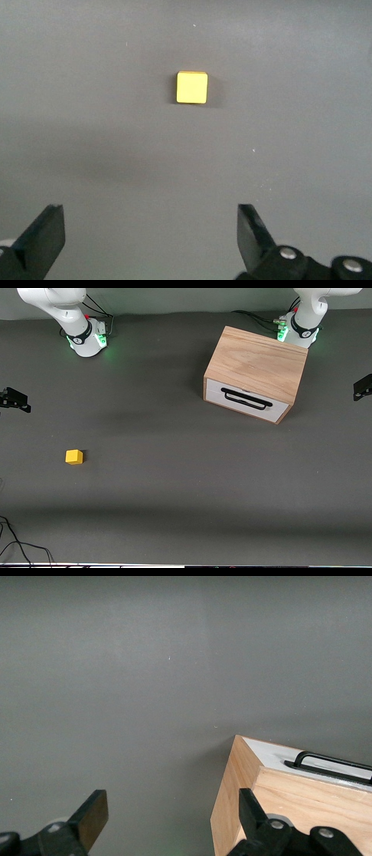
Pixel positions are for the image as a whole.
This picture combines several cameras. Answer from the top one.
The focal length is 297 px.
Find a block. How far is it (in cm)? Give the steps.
Position in the image: (192, 87)
Edges: (192, 71), (192, 103)
Size in pixels = 103 − 71 = 32 px
Real size ≈ 5.4 cm
Distance = focal length × real size ÷ size in pixels = 297 × 5.4 ÷ 32 = 50.1 cm
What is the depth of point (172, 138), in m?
0.572
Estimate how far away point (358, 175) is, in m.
0.556
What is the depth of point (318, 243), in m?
0.586
